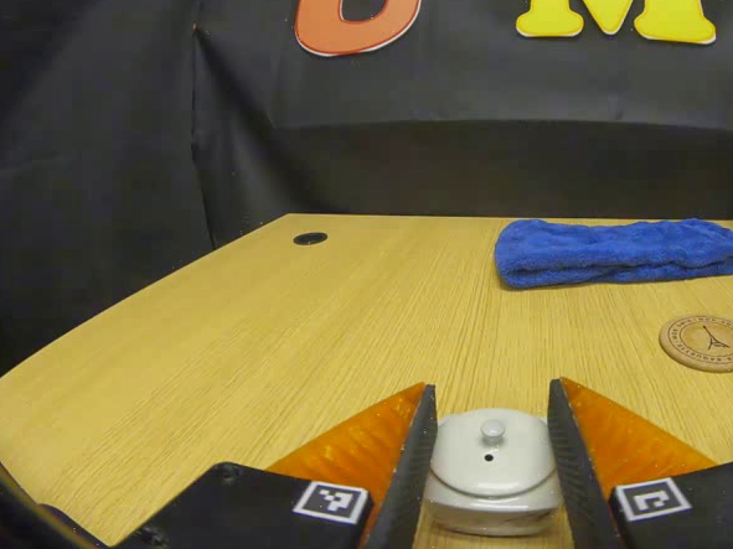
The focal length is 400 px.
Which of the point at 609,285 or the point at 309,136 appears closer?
the point at 609,285

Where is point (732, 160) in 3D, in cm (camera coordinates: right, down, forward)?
(55.0, -19.0, 38.9)

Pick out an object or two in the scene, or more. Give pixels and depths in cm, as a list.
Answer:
- worktop (290,331): 35.9 cm
- round coaster (710,343): 21.7 cm
- teapot (493,471): 11.5 cm

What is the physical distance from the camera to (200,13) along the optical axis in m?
0.68

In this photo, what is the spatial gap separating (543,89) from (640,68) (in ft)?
0.53

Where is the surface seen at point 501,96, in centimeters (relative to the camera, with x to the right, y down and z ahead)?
(19.7, -31.5, 53.0)

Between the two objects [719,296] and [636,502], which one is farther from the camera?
[719,296]

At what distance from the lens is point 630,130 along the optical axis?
455 mm

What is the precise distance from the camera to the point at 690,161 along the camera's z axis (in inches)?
16.88

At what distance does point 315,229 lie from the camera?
2.220 ft

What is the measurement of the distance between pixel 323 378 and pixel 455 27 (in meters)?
0.61

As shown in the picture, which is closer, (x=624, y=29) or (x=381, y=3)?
(x=624, y=29)

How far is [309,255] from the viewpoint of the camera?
553 mm

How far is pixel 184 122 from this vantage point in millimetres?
766

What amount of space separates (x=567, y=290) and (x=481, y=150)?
0.33m

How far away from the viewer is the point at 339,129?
678 millimetres

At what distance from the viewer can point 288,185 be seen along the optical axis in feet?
2.61

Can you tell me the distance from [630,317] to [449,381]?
0.18 m
